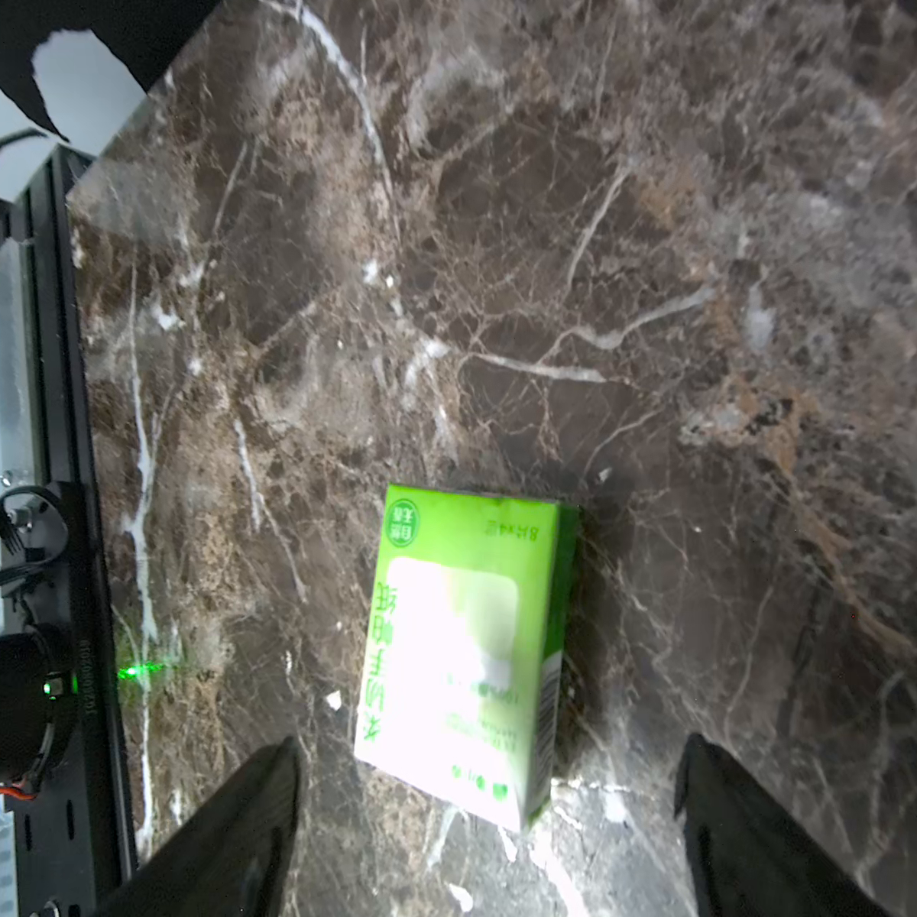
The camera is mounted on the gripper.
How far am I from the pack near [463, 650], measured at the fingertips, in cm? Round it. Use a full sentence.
The gap between the jaw tips and the pack near [463, 650] is about 3 centimeters.

